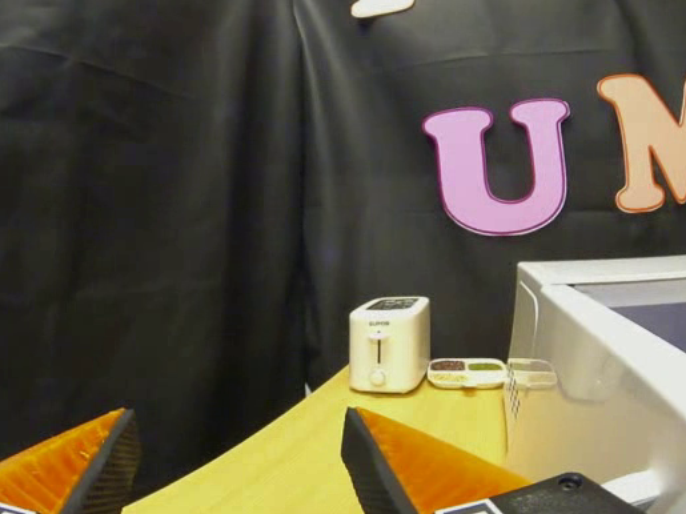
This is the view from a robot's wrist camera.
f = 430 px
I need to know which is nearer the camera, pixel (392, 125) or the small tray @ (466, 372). the small tray @ (466, 372)
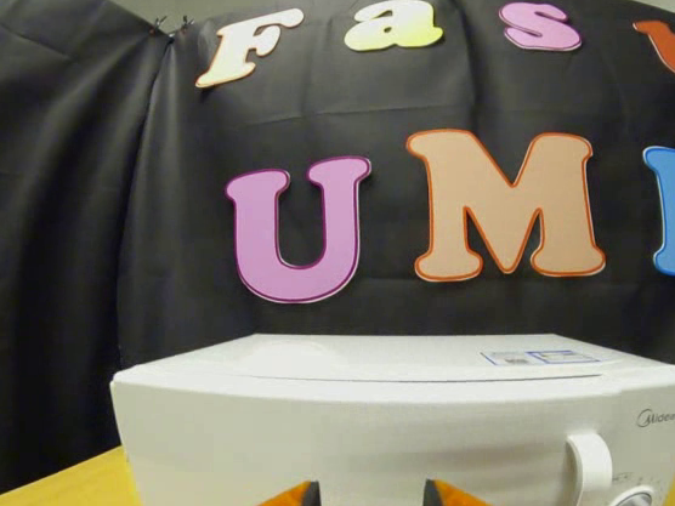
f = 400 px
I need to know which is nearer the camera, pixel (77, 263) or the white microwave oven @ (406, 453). the white microwave oven @ (406, 453)
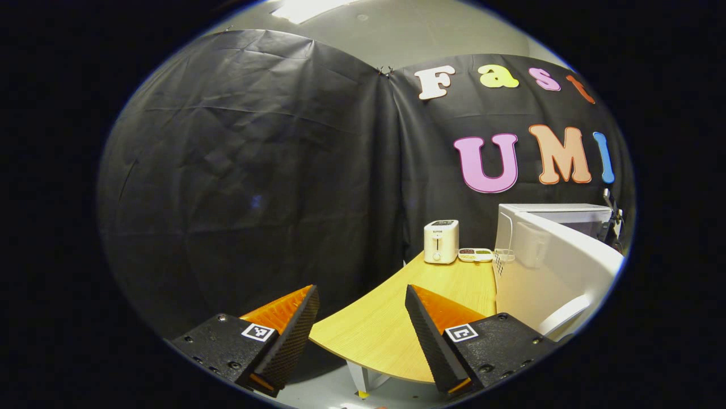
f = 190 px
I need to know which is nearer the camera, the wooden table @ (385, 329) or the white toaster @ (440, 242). the wooden table
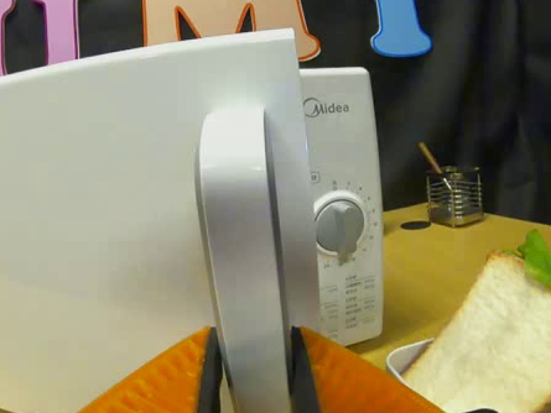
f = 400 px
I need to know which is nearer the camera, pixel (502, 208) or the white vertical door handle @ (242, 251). the white vertical door handle @ (242, 251)
